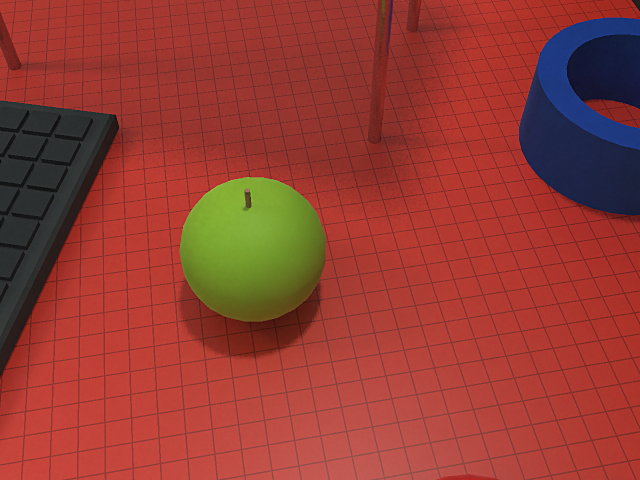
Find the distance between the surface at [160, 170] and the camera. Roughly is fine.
Somewhere near 42 cm.

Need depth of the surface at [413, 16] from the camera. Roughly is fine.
Maybe 49 cm.

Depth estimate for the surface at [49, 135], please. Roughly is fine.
I'd say 42 cm.

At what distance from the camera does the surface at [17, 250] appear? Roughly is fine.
Somewhere near 37 cm.

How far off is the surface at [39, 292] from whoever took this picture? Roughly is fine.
Its depth is about 37 cm.

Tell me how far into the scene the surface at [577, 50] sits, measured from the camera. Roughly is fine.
Around 42 cm.

